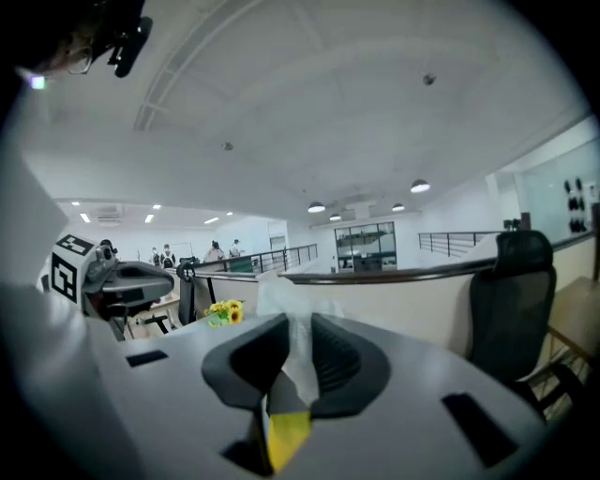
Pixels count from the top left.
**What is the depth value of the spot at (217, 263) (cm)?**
around 281.8 cm

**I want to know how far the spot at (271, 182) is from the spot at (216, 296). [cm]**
around 420.8 cm

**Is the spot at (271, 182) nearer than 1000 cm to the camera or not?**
yep

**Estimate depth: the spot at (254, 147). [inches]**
around 113.4 in

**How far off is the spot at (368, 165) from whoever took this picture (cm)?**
around 395.8 cm

